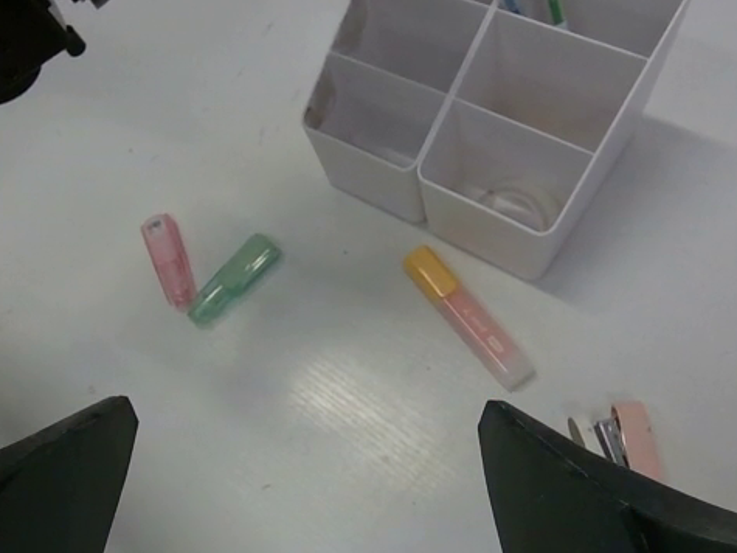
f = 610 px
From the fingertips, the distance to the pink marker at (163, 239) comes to 37.1 centimetres.
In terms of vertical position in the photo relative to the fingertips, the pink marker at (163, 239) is further up.
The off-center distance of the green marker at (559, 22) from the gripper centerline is 14.5 centimetres to the right.
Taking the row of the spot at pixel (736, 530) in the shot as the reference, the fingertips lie above it.
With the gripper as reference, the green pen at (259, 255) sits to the left.
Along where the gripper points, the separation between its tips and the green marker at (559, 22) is 30.3 centimetres.
